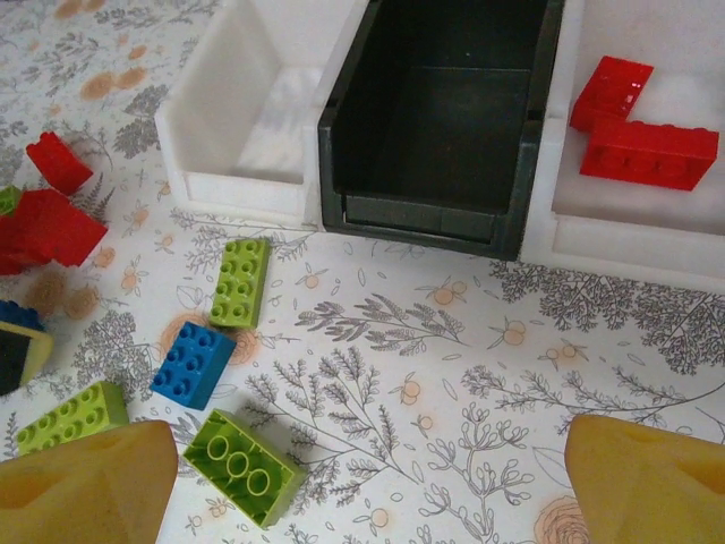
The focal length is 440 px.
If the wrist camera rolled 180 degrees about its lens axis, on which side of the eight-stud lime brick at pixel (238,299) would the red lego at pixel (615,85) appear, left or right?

left

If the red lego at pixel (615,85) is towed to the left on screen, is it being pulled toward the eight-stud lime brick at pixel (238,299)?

yes

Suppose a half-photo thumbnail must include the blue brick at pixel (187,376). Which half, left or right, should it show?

left

